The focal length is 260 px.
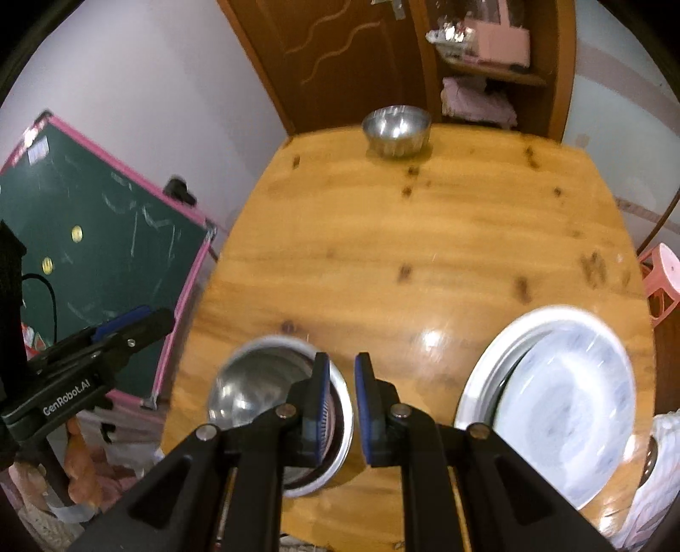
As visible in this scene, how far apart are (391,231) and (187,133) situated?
3.198 ft

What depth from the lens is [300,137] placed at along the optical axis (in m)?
0.496

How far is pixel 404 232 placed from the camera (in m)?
0.310

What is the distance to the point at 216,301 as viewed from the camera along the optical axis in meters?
0.350

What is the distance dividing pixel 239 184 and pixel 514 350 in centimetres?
126.2

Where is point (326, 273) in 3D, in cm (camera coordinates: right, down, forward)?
(-1.8, -2.3, 31.6)

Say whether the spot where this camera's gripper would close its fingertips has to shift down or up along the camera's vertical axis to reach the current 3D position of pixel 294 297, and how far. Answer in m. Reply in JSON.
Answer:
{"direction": "up", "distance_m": 0.030}

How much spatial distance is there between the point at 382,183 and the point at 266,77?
51.54 inches

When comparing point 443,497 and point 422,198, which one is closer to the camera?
point 443,497

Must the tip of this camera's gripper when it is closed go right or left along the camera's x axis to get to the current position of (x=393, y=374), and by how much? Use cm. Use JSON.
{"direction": "right", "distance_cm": 5.0}

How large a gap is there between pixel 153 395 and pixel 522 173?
878 millimetres

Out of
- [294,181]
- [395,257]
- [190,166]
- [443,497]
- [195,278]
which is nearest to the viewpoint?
[443,497]

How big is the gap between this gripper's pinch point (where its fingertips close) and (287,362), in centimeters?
9.9

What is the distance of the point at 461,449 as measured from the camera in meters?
0.066

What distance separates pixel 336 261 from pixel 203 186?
2.998 feet

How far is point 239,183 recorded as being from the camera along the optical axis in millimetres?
1112

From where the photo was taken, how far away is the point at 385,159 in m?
0.384

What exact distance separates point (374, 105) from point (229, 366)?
56.81 inches

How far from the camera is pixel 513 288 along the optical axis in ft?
0.786

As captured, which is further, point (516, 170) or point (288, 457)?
point (516, 170)

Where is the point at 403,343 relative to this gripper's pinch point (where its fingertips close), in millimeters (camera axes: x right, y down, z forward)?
(62, 15, 123)

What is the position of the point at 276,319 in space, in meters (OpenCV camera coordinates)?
(-0.077, 0.033, 0.307)

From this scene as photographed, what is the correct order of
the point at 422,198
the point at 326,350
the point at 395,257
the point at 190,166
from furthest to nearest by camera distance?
the point at 190,166, the point at 422,198, the point at 395,257, the point at 326,350

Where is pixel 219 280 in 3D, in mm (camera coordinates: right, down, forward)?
(-184, -18, 367)

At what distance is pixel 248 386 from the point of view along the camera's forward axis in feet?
0.680

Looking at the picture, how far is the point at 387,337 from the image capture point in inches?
10.23
